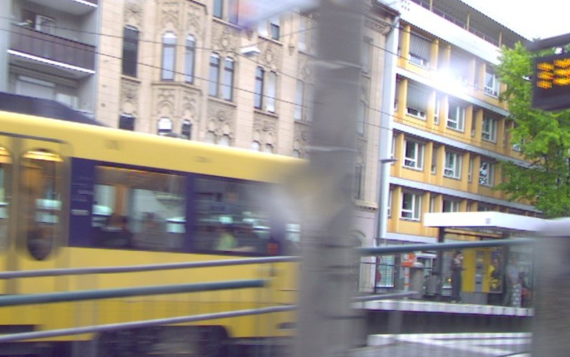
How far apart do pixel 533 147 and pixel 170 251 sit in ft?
146

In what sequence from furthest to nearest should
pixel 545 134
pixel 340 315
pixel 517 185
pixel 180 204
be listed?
1. pixel 517 185
2. pixel 545 134
3. pixel 180 204
4. pixel 340 315

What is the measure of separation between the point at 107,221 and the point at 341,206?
6.61 m

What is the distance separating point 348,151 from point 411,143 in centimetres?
4384

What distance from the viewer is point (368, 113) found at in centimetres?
344

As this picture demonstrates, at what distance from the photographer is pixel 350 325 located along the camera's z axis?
3407 millimetres

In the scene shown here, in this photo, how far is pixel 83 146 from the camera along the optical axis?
8910 millimetres

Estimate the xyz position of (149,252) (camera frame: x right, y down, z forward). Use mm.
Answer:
(-2023, 1044, 9467)

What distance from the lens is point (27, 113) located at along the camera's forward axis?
29.0ft

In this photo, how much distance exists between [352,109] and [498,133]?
55.4m

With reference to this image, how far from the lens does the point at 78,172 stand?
29.0ft

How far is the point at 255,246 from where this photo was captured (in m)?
10.8

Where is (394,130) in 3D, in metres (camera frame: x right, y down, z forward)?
(6.80, -2.82, 44.38)

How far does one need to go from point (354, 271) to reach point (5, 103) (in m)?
6.88

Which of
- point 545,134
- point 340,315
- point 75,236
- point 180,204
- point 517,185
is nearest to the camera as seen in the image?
point 340,315

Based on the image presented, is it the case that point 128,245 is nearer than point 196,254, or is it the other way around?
point 128,245

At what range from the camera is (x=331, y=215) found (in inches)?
134

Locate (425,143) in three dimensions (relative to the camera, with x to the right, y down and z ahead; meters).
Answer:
(9.26, -2.16, 46.99)

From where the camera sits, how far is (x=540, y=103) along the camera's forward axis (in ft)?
26.2

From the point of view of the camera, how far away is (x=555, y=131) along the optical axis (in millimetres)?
44899

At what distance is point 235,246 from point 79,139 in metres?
3.55

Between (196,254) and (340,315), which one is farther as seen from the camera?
(196,254)

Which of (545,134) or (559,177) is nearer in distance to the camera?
(545,134)
